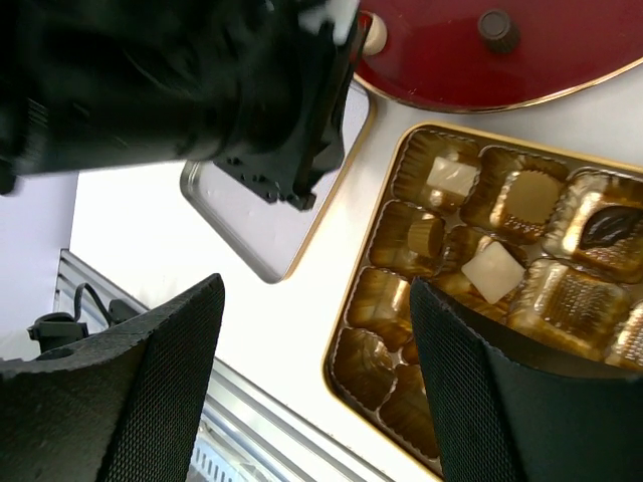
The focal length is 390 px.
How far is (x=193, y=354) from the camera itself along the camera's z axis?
0.12 meters

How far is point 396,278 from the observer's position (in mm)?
253

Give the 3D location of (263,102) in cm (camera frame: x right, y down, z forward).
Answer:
(-2.4, -5.5, 15.7)

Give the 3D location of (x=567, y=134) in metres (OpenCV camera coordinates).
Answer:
(0.140, -0.061, 0.223)

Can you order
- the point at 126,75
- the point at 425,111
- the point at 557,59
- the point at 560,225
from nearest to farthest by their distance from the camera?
the point at 126,75 < the point at 560,225 < the point at 557,59 < the point at 425,111

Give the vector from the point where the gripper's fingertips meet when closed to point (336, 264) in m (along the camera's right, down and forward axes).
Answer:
(0.013, 0.001, 0.171)

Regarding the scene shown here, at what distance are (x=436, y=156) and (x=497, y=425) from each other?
7.45 inches

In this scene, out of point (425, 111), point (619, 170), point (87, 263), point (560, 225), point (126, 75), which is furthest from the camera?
point (87, 263)

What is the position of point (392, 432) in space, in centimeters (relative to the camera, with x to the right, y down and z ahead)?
(4.1, 11.3, 23.1)

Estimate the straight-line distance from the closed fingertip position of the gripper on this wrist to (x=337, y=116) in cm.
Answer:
9.0

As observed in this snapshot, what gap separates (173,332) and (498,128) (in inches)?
9.00

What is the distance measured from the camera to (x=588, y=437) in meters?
0.06

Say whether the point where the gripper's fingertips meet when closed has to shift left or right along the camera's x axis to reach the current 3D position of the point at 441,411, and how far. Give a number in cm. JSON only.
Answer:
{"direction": "right", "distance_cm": 3.7}

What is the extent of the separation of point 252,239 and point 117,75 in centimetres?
27.8

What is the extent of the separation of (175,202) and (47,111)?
0.38 meters

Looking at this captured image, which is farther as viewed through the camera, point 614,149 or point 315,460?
point 315,460

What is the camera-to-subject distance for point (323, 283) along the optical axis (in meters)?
0.33

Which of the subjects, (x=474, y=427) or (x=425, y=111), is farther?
(x=425, y=111)

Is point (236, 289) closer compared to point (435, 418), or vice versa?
point (435, 418)

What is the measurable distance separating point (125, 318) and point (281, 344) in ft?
0.90

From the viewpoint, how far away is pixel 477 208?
22.6 centimetres

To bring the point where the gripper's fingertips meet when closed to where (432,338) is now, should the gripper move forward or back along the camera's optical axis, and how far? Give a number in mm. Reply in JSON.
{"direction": "back", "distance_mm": 29}

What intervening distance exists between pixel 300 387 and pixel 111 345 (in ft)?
0.92

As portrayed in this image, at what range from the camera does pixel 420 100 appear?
0.27m

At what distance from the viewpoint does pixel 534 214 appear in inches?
8.21

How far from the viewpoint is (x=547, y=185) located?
0.664 ft

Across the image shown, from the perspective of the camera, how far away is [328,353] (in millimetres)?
257
